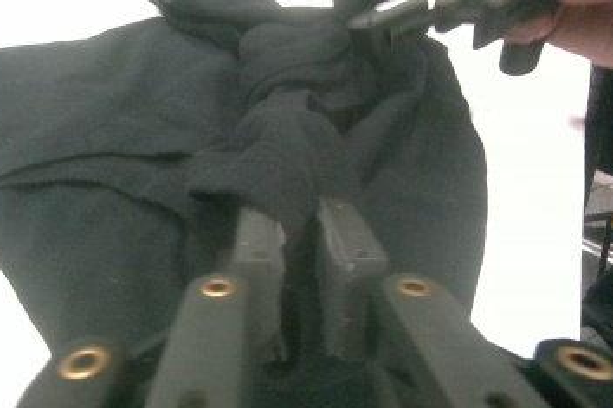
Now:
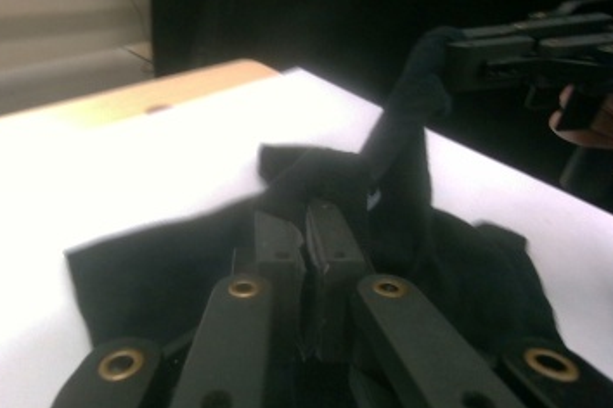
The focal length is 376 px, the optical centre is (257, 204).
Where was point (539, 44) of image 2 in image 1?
moved
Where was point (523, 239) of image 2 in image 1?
[444, 47]
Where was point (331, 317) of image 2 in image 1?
on the gripper
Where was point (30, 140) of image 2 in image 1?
out of view
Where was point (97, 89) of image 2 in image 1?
out of view
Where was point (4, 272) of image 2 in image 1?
out of view
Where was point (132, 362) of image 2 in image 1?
on the gripper
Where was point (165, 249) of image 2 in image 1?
[25, 69]
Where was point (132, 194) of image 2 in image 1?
out of view
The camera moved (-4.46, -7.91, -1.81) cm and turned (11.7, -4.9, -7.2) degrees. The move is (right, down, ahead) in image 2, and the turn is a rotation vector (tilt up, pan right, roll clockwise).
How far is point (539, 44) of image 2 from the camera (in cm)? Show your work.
In image 1: it moved, so can't triangulate
Depth by eye ≈ 18.5 cm
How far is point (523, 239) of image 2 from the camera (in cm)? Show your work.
In image 1: (444, 47)
Lens distortion: small
Corrected for the turn = (444, 47) rotated by (-11.7, 4.9, 7.2) degrees = (488, 152)
Shift in y = 152 - 239 = -87 px
Pixels from centre = 152 - 204 = -52 px
Depth = (focal length × move down - pixels from centre × move ahead) / shift = (376 × (-7.91) - (-52) × (-1.81)) / (-87) = (-2974.16 - 94.12) / (-87) = -3068.28 / (-87) = 35.3 cm
